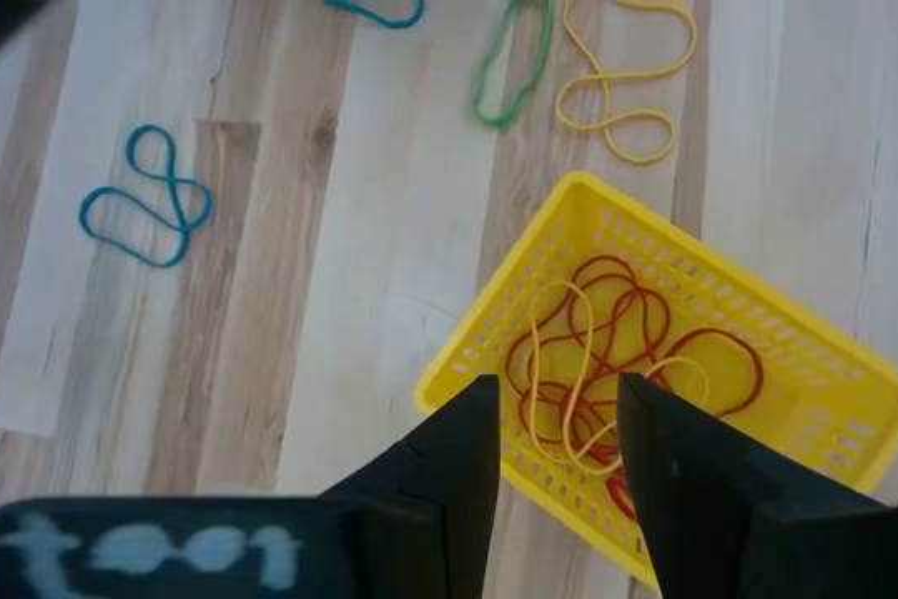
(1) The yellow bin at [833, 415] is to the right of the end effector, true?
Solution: yes
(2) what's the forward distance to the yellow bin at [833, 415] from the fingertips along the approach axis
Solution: 96 millimetres
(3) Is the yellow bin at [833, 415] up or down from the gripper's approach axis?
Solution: down
